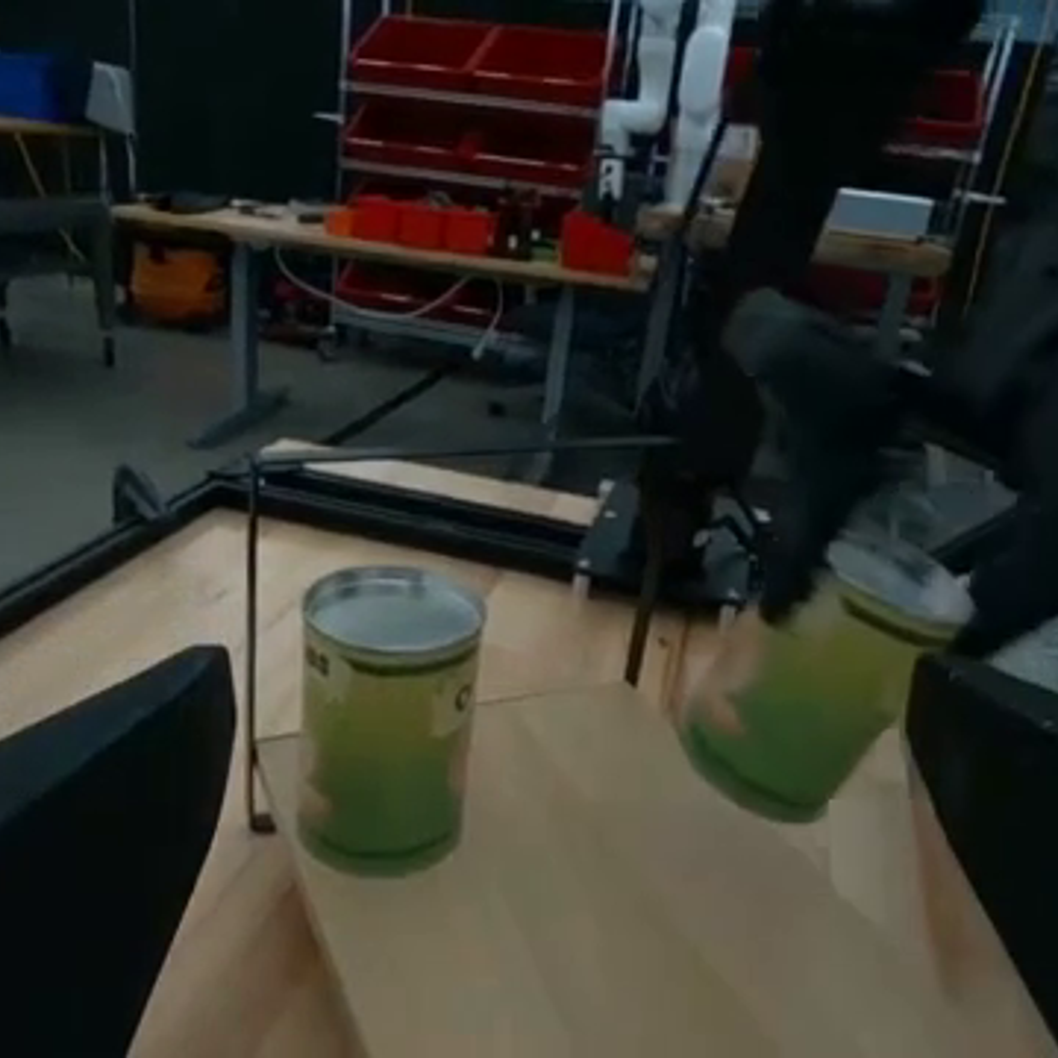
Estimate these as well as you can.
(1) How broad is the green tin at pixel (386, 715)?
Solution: about 6.1 cm
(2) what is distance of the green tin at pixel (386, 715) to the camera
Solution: about 33.2 cm
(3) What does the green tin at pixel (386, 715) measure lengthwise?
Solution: about 11.1 cm
